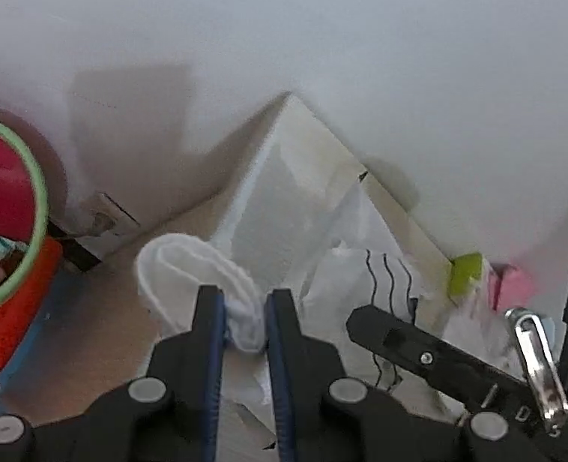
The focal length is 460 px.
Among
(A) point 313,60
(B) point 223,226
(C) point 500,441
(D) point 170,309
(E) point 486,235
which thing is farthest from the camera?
(E) point 486,235

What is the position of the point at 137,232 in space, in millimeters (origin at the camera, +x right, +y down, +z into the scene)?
(-240, 4, 725)

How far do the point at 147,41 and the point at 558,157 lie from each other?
1.373ft

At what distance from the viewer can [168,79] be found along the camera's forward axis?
1.471 ft

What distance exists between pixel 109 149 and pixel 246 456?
1.496 feet

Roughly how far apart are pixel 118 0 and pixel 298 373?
414 millimetres

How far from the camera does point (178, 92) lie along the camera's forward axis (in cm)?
45.9

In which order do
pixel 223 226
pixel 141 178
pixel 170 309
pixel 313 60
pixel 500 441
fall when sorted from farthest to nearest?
1. pixel 141 178
2. pixel 313 60
3. pixel 223 226
4. pixel 170 309
5. pixel 500 441

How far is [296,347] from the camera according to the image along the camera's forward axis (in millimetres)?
102

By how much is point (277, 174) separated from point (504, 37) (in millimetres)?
213

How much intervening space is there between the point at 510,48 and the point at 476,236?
237 mm

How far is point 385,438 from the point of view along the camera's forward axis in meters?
0.073

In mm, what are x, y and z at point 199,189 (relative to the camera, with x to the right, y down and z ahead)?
(-108, -53, 581)

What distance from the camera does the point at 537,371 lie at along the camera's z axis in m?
0.141

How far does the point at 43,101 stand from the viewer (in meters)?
0.543

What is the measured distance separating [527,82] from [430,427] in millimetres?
343

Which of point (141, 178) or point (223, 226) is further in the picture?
point (141, 178)

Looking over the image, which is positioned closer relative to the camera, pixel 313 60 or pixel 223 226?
pixel 223 226

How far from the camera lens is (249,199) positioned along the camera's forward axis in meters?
0.330

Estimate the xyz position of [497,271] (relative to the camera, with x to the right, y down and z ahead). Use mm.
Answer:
(262, 55, 519)

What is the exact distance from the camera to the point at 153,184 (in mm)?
610

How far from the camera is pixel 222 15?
0.367 m

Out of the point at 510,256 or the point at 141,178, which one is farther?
the point at 141,178
